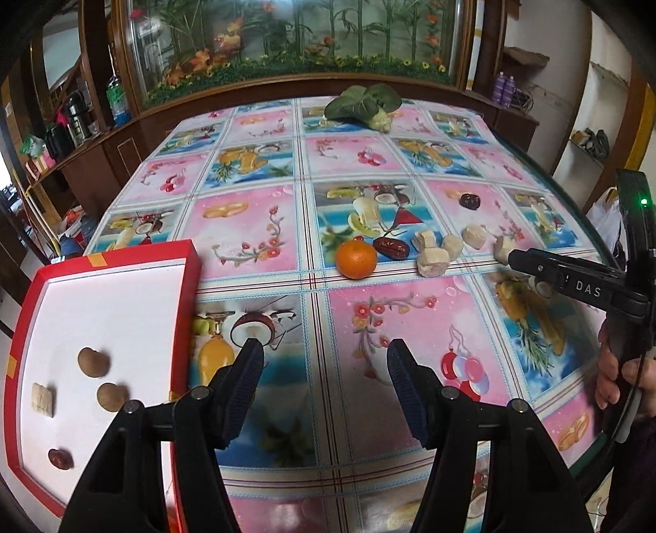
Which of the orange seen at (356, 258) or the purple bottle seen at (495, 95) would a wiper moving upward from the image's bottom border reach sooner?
The orange.
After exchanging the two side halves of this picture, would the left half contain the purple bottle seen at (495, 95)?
Yes.
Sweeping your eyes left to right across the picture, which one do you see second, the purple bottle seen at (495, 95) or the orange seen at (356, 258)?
The purple bottle.
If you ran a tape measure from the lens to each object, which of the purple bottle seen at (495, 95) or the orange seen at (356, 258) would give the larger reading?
The purple bottle.
